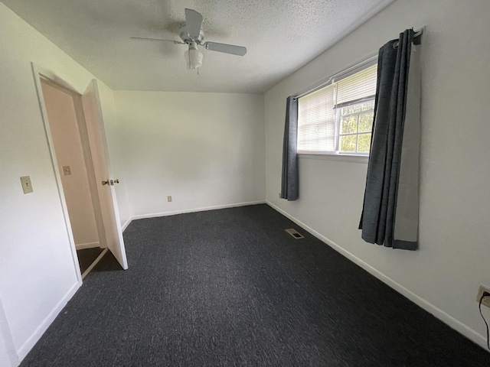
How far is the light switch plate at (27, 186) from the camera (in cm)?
131.1
